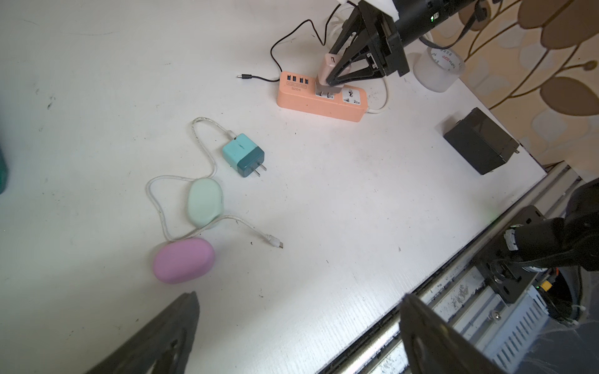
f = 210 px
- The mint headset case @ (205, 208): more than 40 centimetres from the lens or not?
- no
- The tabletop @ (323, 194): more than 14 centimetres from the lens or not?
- yes
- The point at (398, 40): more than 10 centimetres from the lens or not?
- yes
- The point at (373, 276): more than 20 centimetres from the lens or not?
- yes
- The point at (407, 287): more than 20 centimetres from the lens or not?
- yes
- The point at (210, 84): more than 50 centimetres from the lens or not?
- no
